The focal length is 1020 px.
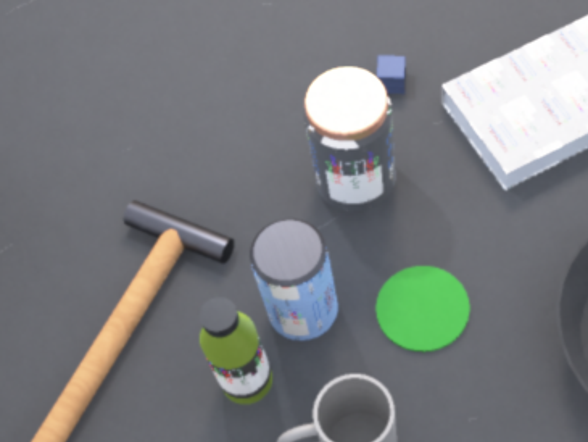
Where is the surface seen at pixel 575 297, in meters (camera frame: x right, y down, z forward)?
(0.262, 0.071, 0.926)

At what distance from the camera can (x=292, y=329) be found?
93.8cm

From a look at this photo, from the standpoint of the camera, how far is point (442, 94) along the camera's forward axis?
3.499 ft

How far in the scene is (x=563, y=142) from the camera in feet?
3.282

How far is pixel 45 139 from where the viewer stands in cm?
111.4

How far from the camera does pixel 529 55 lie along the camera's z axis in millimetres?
1059

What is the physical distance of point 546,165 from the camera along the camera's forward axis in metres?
1.021

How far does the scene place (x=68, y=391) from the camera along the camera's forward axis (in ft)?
3.076

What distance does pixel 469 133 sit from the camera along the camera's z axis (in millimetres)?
1047

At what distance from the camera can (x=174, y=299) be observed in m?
1.000

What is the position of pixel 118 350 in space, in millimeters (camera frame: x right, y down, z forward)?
(-162, 121, 963)
